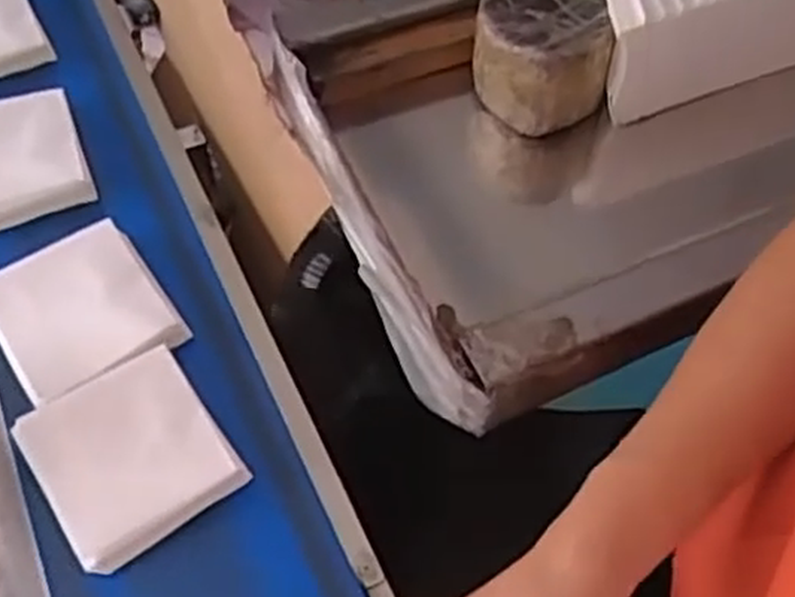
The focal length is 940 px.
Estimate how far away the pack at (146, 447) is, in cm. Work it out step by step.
Edge pixels: (50, 507), (205, 407)
Actual size ≈ 10.2 cm
Apparent size = √((205 - 50)² + (507 - 407)²) = 184 px
Distance from the camera = focal length × actual size / apparent size = 940 × 10.2 / 184 = 52.1 cm
